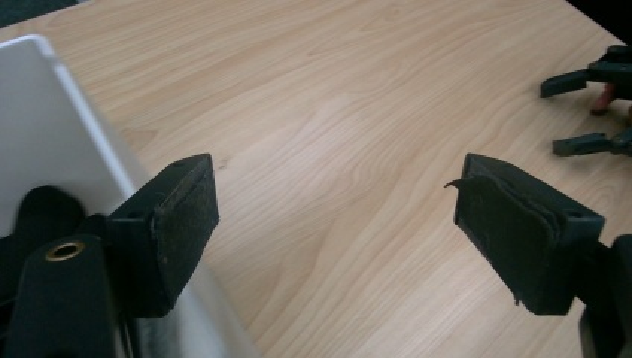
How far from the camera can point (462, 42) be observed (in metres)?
0.401

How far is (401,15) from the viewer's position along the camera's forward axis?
0.408 m

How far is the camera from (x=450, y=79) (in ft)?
1.205

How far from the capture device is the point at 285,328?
9.14 inches

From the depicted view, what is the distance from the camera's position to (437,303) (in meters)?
0.254

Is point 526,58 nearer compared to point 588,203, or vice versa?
point 588,203

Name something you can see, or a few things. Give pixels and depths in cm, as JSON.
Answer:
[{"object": "bin wall", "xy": [55, 134], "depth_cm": 19.9}]

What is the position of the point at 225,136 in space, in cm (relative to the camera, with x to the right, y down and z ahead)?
(-8.1, -3.8, 29.4)

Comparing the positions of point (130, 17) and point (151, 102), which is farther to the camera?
point (130, 17)

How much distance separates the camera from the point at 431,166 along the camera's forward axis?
31.0 centimetres

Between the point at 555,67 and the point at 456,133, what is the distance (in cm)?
19.5

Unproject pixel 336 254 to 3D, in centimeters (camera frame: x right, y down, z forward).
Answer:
(1.7, 6.1, 26.1)

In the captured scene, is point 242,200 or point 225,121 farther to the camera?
point 225,121

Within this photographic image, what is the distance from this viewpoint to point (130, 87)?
0.303m

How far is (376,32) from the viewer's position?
0.387m

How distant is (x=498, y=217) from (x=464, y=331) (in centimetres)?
20.6

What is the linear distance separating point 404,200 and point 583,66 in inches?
13.25

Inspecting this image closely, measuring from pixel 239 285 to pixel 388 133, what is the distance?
0.197 meters
